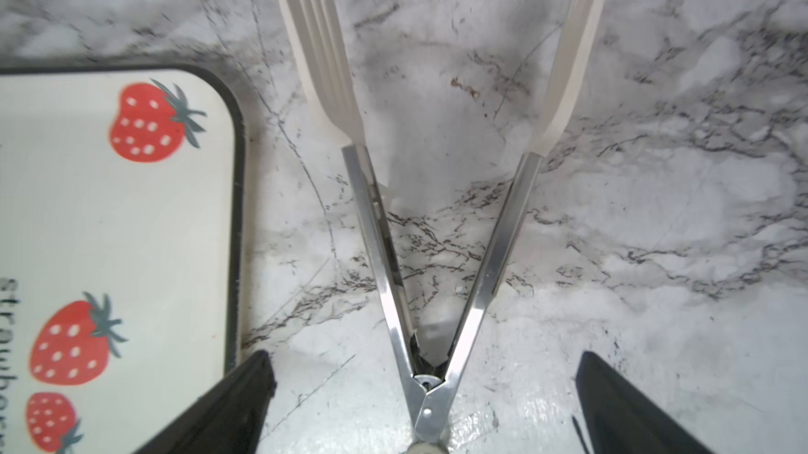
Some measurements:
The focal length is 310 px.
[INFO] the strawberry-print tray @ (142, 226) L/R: left
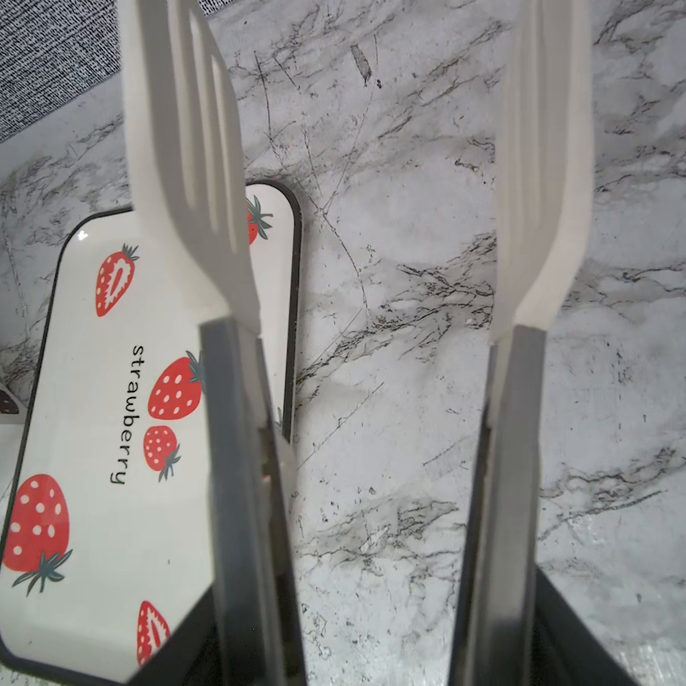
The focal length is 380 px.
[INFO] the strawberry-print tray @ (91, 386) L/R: left
